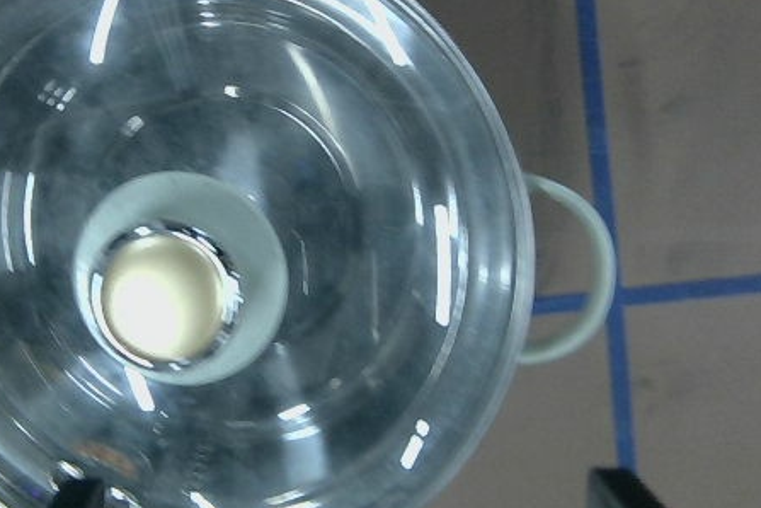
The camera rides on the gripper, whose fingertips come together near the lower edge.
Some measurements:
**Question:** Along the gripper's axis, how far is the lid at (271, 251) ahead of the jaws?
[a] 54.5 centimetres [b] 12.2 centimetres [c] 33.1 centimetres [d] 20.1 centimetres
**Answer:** b

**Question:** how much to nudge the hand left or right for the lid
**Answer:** 1.6 centimetres to the left.

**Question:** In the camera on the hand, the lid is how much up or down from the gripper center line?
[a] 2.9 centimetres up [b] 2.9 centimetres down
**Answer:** a

